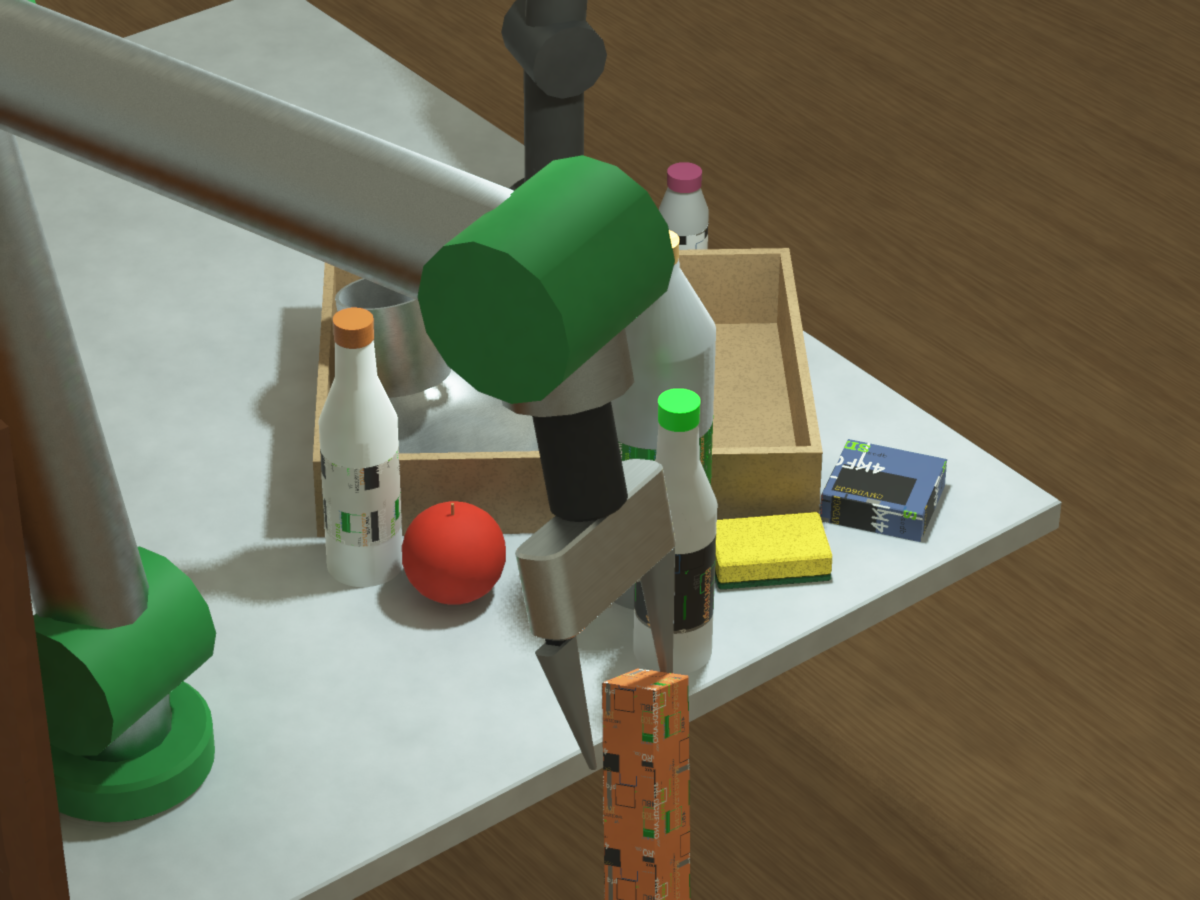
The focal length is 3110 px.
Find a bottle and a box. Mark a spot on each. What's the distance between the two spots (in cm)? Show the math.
Bottle: pixel (360, 462), depth ≈ 235.3 cm
Box: pixel (883, 490), depth ≈ 248.2 cm
Difference in the image plane ≈ 40.8 cm
Depth difference = 248.2 - 235.3 = 12.9 cm
Straight-line distance = √(difference in the image plane² + depth difference²) = √(40.8² + 12.9²) = 42.8 cm
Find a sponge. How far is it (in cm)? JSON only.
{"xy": [772, 551], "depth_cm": 242.2}
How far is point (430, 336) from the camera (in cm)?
180.4
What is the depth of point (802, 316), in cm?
397.1
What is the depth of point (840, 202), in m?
4.197
